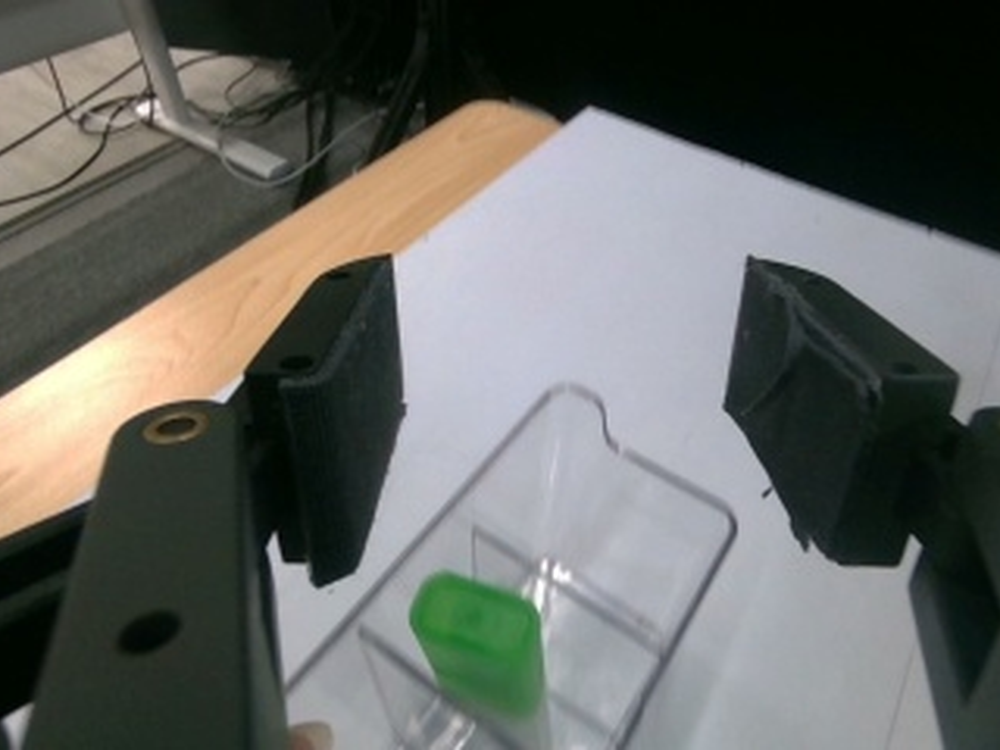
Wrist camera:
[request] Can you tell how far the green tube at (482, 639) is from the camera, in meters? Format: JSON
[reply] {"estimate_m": 0.129}
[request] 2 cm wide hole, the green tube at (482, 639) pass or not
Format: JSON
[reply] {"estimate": false}
